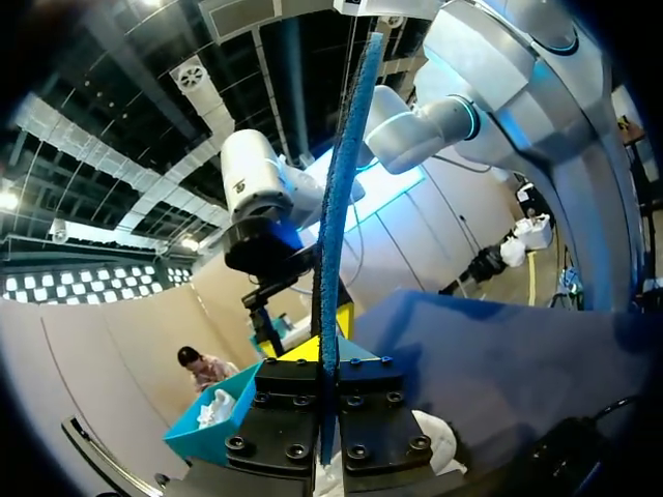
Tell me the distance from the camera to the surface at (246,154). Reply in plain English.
Close to 0.30 metres.
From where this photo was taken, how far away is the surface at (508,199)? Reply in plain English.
Depth: 2.07 metres.
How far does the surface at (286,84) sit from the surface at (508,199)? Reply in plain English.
The distance is about 5.21 metres.
